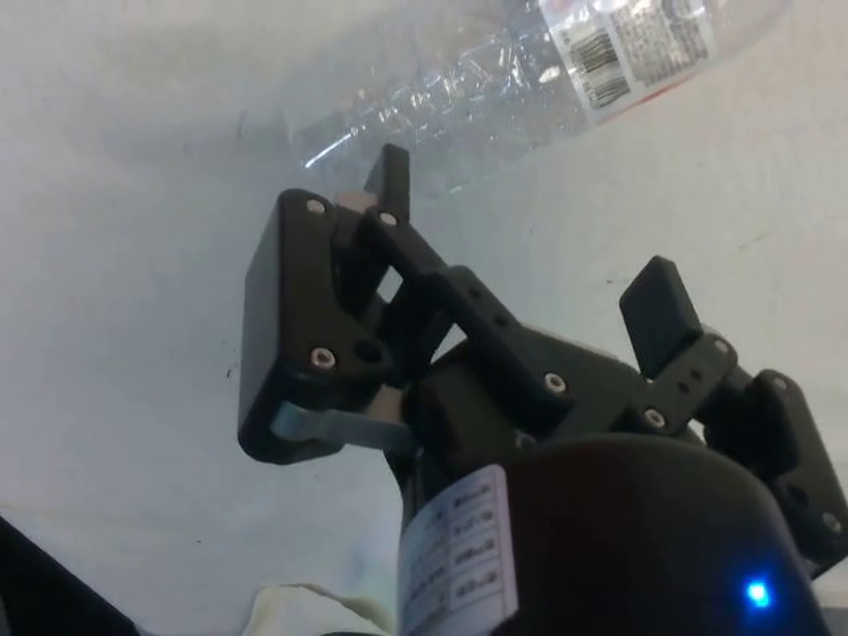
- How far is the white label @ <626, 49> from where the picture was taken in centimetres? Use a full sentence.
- In camera coordinates, the white label @ <626, 49> has a depth of 27.2 centimetres.
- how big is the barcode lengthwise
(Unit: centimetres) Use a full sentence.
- The estimated length of the barcode is 2.6 centimetres.
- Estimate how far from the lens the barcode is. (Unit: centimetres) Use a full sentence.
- Measured from the camera, the barcode is 27.5 centimetres away.
